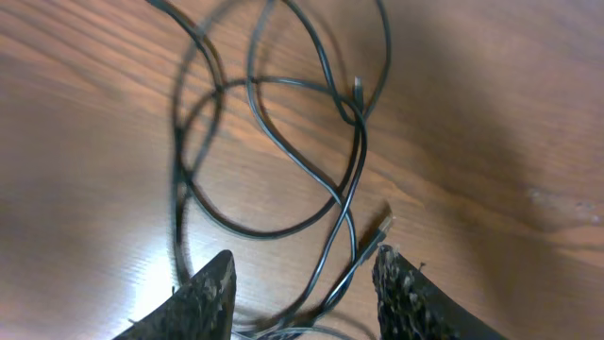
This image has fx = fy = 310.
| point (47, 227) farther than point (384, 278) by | 0.152m |
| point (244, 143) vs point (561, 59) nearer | Point (244, 143) |
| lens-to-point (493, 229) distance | 0.288m |
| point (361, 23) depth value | 0.280m |
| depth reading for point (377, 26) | 0.282m |
